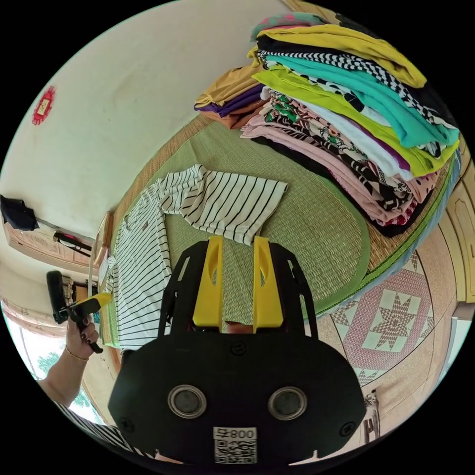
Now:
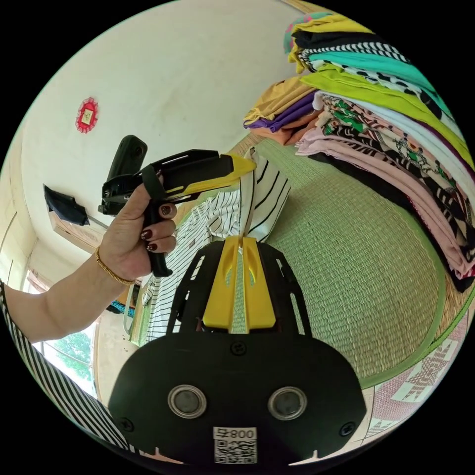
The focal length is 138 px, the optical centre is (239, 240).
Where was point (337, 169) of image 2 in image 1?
[273, 150]
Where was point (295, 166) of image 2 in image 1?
[239, 147]
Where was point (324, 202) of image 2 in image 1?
[261, 176]
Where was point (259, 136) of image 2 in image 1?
[208, 118]
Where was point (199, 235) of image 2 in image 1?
[152, 216]
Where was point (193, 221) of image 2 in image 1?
[143, 204]
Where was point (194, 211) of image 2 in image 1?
[143, 194]
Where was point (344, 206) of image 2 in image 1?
[276, 178]
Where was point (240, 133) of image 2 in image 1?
[189, 114]
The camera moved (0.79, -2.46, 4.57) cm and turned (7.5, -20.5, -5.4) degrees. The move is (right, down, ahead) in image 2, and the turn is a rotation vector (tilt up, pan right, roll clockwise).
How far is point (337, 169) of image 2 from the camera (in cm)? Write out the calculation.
Match in image 1: (273, 150)
Lens distortion: too large to triangulate
Depth ≈ 18.9 cm
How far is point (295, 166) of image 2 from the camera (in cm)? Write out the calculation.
Match in image 1: (239, 147)
Lens distortion: too large to triangulate
Depth ≈ 26.7 cm
